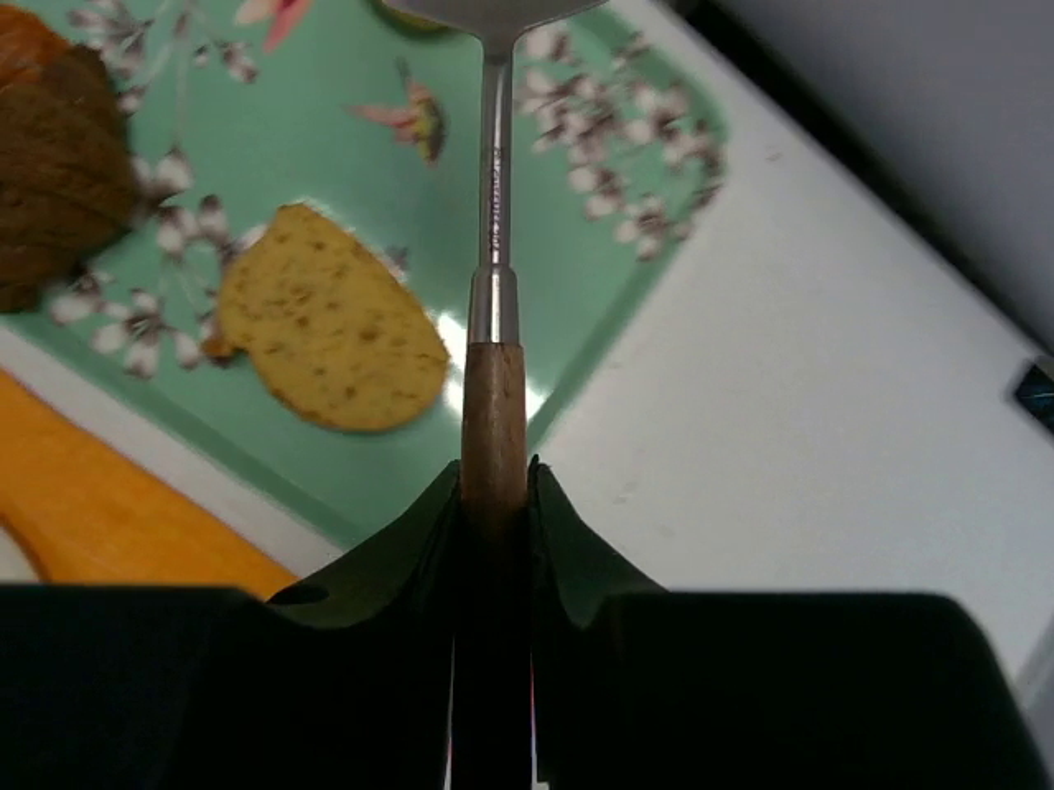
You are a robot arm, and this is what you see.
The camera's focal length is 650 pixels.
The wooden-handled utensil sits 10 cm from the camera.
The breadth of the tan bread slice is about 8 cm.
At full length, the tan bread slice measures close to 11 cm.
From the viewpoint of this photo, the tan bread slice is 30 cm away.
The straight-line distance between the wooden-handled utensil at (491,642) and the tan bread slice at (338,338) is 23 cm.
